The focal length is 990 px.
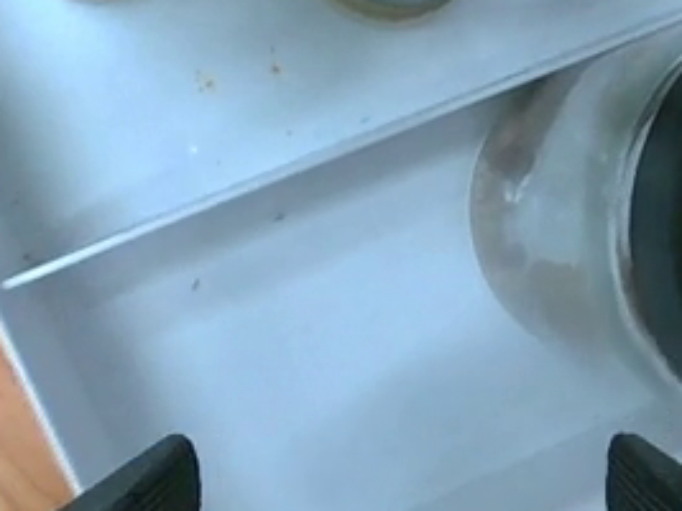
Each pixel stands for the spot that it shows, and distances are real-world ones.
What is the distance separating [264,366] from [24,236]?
0.055 metres

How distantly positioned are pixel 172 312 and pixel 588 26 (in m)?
0.108

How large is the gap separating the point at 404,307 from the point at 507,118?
4.5 cm

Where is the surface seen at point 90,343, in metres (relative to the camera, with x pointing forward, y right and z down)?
(0.206, -0.051, 0.018)

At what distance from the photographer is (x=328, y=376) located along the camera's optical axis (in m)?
0.213

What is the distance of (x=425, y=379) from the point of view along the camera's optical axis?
0.706 feet

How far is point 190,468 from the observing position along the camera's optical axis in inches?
5.65

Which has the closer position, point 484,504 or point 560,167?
point 560,167

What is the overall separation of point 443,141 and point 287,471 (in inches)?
3.08

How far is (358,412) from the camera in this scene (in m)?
0.214

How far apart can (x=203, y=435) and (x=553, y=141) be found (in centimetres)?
9.7

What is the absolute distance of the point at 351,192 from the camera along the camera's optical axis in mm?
211

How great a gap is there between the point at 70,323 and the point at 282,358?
44 millimetres

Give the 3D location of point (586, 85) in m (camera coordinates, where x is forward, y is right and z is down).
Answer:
(0.166, 0.041, -0.028)

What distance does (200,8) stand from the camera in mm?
205

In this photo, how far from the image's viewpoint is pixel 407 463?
0.709ft

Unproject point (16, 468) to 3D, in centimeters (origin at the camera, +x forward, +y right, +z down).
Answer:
(21.1, -6.8, 4.5)

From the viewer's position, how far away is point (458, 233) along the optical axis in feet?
0.703

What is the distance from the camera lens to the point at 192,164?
0.679ft
